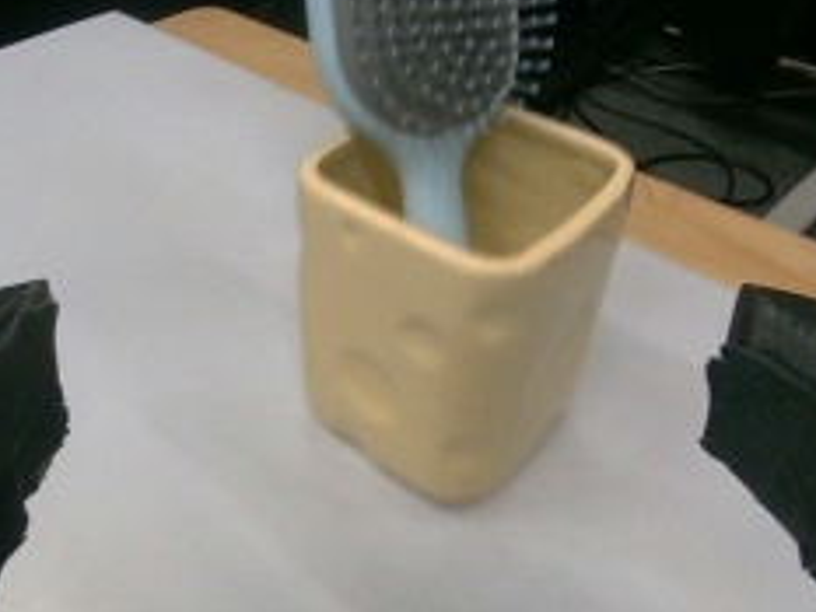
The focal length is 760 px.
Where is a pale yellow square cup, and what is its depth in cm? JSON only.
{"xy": [460, 323], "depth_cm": 20.6}
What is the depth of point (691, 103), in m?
1.82
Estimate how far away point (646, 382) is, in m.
0.31
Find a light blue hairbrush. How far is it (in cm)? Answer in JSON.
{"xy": [425, 26], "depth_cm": 23.4}
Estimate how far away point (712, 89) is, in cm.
186.2
